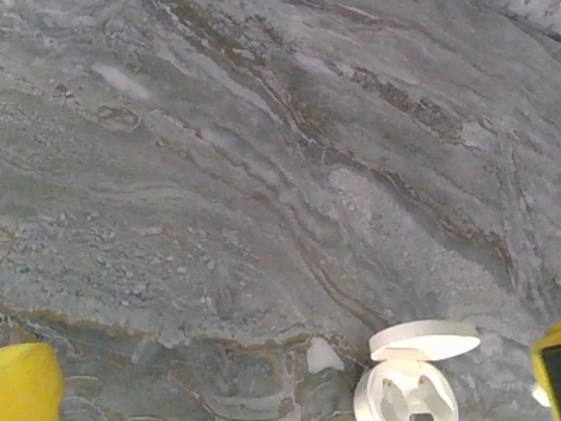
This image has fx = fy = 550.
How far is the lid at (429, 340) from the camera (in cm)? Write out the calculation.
True size ≈ 5.5 cm
Edge pixels: (370, 340), (478, 340)
Size in the image = 478 − 370 = 108 px
Depth = focal length × true size / size in the image = 550 × 5.5 / 108 = 28.0 cm
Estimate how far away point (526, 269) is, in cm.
42.5
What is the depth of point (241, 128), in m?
0.333
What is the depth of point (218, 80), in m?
0.345
